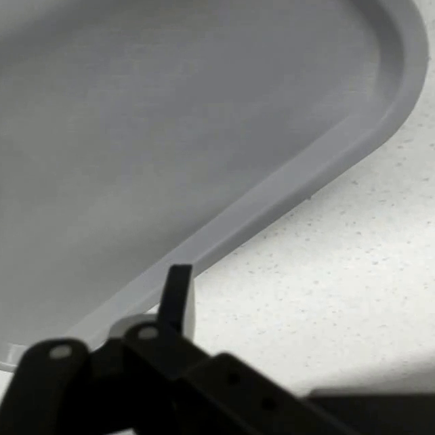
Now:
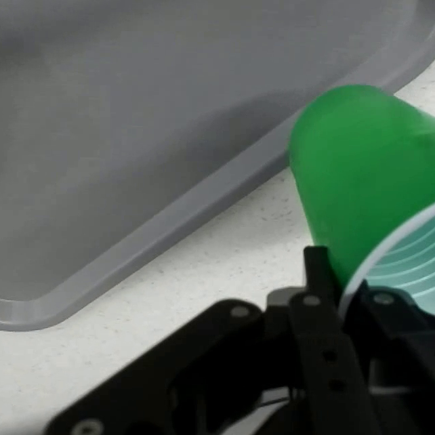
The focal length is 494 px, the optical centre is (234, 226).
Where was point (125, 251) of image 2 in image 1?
[117, 305]
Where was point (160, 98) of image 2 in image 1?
[130, 173]
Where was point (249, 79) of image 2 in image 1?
[213, 153]
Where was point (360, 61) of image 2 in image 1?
[323, 131]
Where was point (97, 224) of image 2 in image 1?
[89, 281]
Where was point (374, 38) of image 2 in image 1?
[333, 110]
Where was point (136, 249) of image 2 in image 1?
[127, 303]
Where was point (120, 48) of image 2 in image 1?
[86, 133]
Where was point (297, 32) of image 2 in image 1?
[254, 109]
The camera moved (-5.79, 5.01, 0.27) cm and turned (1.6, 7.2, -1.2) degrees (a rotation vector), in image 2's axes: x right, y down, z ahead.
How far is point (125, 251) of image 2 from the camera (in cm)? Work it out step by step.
Same point in image 1: (117, 305)
Lens distortion: small
Corrected for the turn = (117, 305) rotated by (-1.6, -7.2, 1.2) degrees = (46, 319)
Disparity in x = 46 − 125 = -79 px
Pixels from centre = 46 − 234 = -188 px
Depth = (focal length × move right − pixels from centre × move ahead) / disparity = (494 × (-5.79) − (-188) × 0.27) / (-79) = (-2860.26 − (-50.76)) / (-79) = -2809.5 / (-79) = 35.6 cm
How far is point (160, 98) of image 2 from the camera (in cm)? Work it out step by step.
Same point in image 1: (130, 173)
Lens distortion: small
Corrected for the turn = (130, 173) rotated by (-1.6, -7.2, 1.2) degrees = (64, 182)
Disparity in x = 64 − 160 = -96 px
Pixels from centre = 64 − 234 = -170 px
Depth = (focal length × move right − pixels from centre × move ahead) / disparity = (494 × (-5.79) − (-170) × 0.27) / (-96) = (-2860.26 − (-45.9)) / (-96) = -2814.36 / (-96) = 29.3 cm
